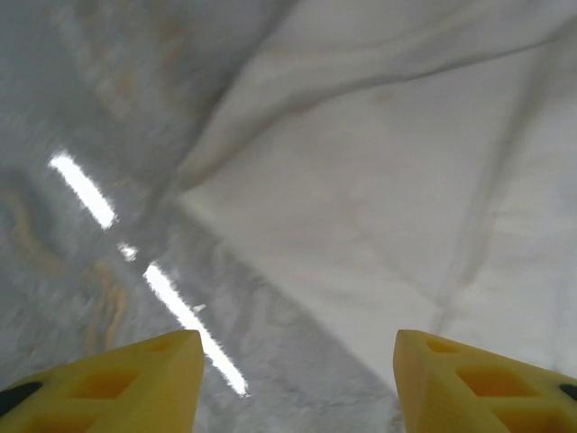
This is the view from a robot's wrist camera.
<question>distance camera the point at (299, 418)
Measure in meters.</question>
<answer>0.209 m from the camera.</answer>
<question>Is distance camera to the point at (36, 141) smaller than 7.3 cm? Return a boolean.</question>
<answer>False</answer>
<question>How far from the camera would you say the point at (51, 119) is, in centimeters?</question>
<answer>About 13.5 cm from the camera.</answer>
